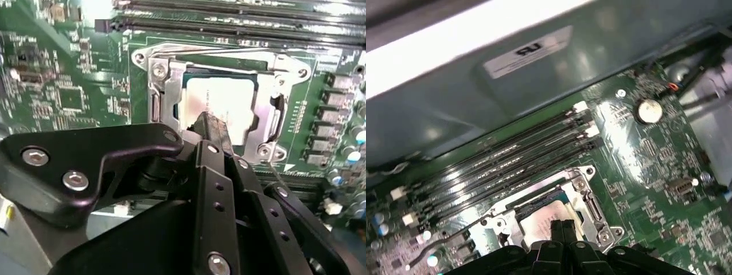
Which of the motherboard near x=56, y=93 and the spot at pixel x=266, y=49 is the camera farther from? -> the motherboard near x=56, y=93
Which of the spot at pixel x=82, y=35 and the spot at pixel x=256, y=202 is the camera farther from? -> the spot at pixel x=82, y=35
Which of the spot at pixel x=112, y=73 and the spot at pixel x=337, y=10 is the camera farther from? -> the spot at pixel x=112, y=73
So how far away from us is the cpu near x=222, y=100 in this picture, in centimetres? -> 16.7 cm
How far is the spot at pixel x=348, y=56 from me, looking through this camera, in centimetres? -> 15.7 cm
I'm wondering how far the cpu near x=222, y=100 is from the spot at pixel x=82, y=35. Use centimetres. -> 8.9 cm
